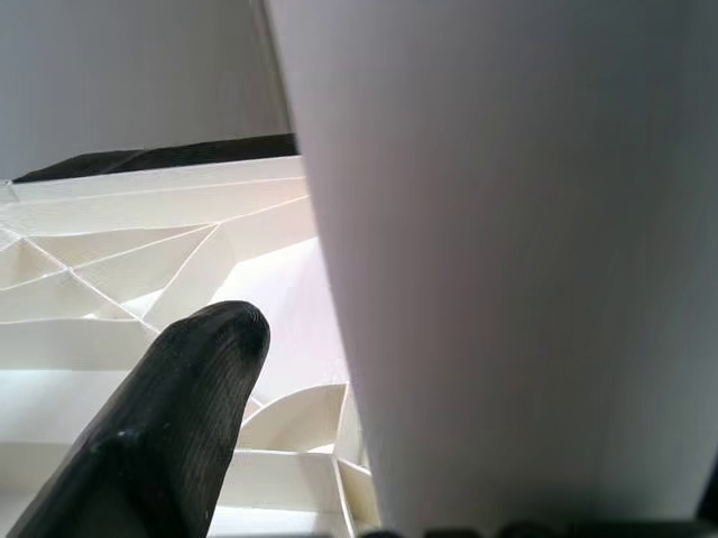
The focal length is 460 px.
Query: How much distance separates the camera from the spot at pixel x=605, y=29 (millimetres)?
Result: 38 mm
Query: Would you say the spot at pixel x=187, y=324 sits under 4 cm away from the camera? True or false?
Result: False
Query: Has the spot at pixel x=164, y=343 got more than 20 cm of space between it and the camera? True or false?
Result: False
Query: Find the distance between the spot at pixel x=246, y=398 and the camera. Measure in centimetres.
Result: 8.8 cm
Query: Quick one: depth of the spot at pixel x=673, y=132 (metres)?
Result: 0.042 m
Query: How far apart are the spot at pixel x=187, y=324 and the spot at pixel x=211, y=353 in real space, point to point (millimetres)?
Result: 10 mm
